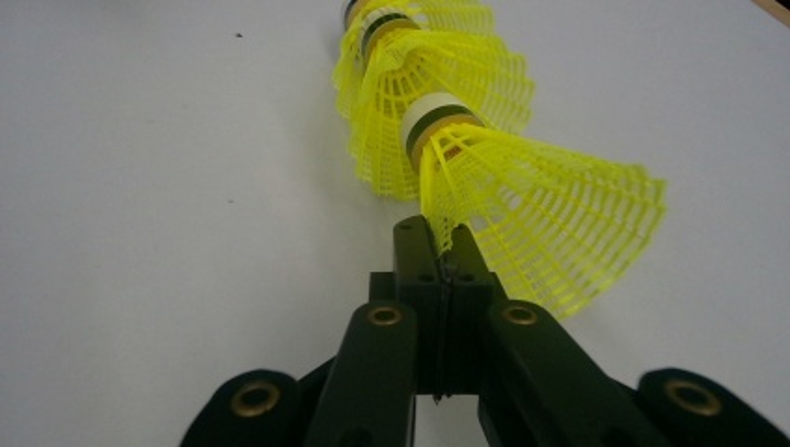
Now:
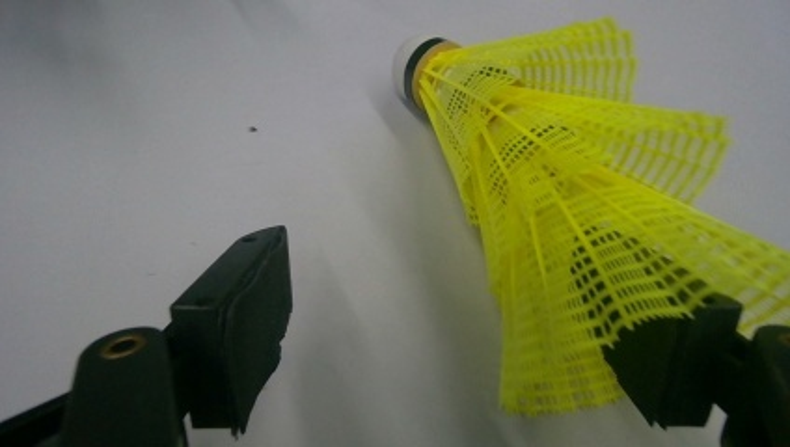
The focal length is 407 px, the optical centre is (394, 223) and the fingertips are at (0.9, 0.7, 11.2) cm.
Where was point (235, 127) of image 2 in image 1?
[225, 32]
